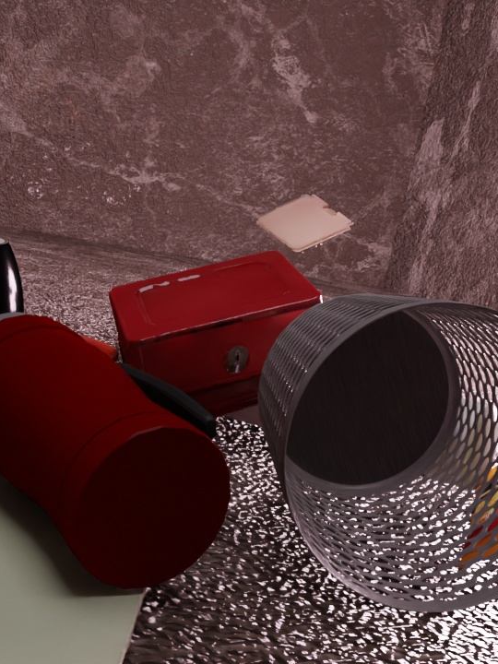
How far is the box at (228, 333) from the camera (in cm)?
68.1
